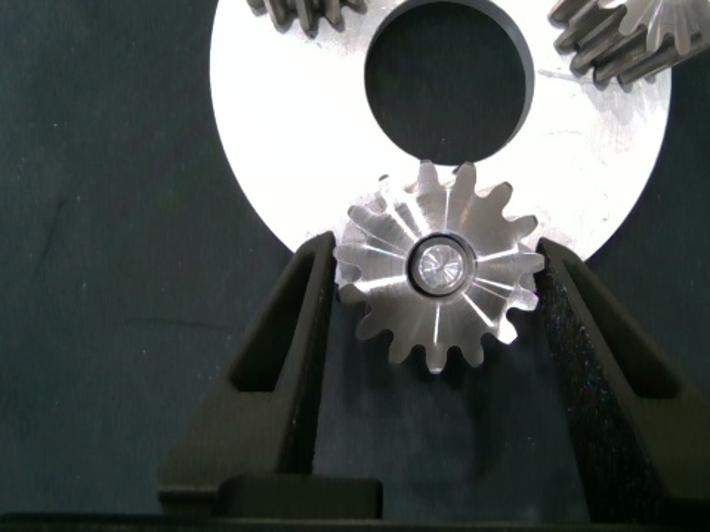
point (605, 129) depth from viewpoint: 5.3 in
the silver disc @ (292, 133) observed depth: 5.3 in
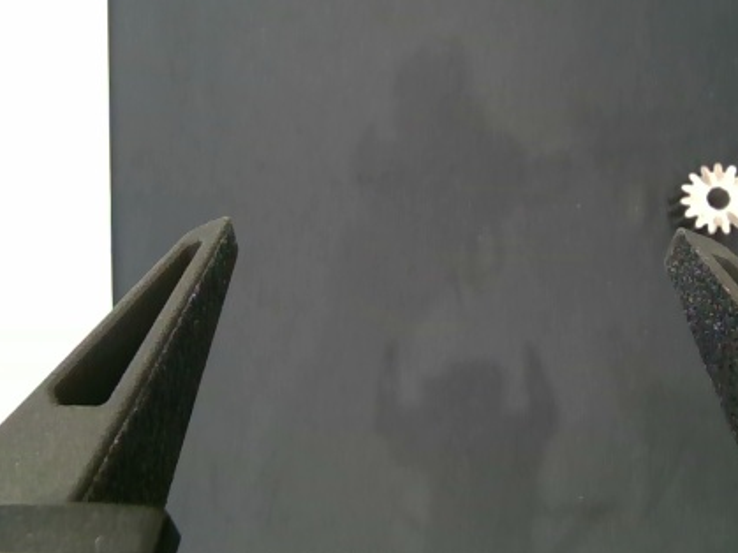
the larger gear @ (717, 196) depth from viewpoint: 15.6 in
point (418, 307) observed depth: 17.5 in
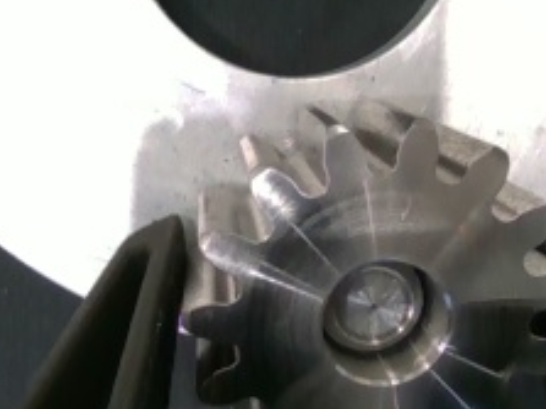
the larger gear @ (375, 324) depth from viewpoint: 4.1 in
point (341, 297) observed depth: 4.1 in
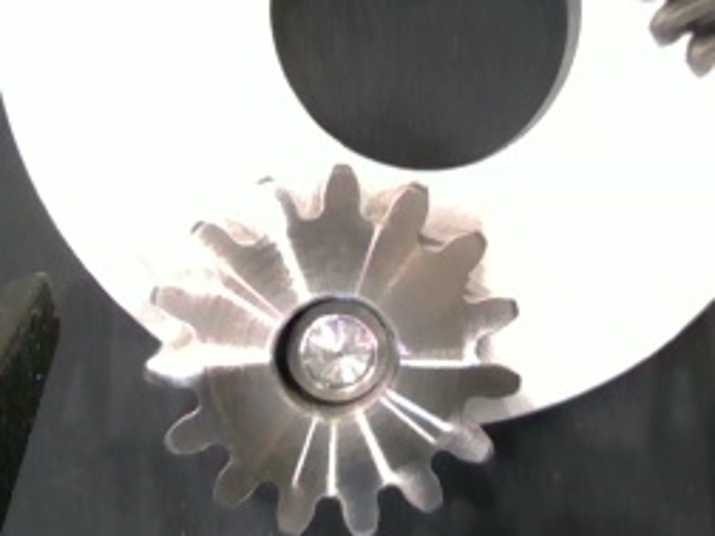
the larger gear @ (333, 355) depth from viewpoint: 4.4 in
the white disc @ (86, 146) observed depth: 6.0 in
